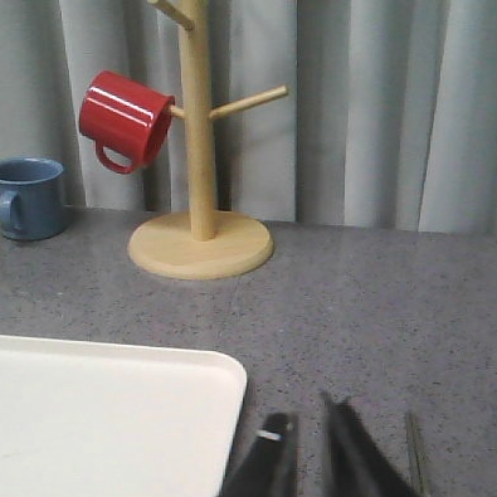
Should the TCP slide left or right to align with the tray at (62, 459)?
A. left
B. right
A

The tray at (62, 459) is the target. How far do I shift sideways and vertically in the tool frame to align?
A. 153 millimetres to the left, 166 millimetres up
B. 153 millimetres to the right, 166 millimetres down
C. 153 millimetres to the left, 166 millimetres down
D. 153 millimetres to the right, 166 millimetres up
C

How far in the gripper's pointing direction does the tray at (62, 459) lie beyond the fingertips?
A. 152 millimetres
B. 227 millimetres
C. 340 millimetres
B

